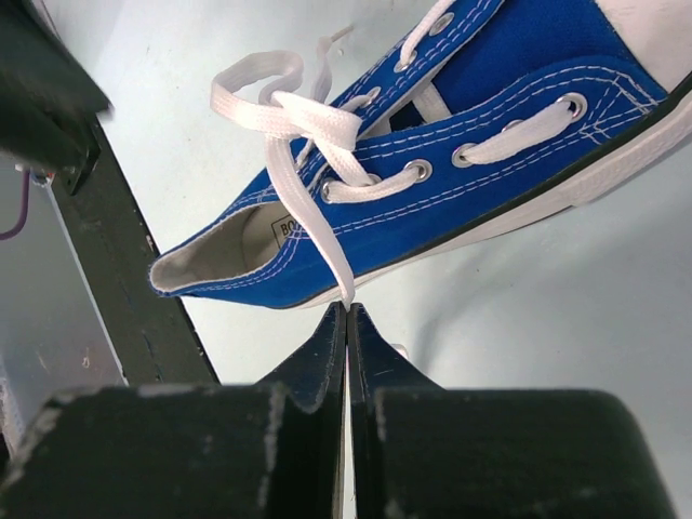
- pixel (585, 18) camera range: 4.7 inches.
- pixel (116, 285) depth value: 15.1 inches.
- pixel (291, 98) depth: 5.0 inches.
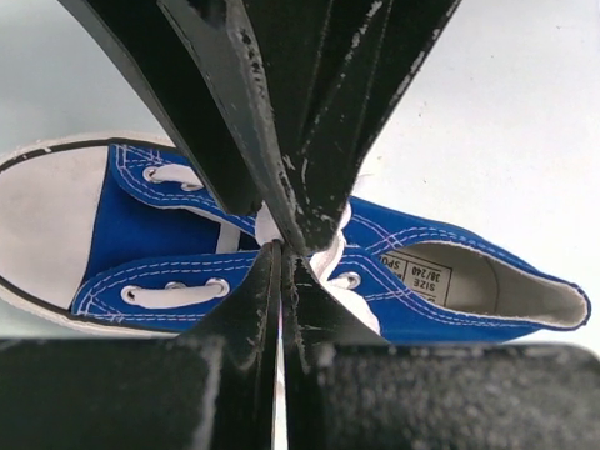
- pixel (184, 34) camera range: 3.4 inches.
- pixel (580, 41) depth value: 12.4 inches.
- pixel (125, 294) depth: 7.4 inches.
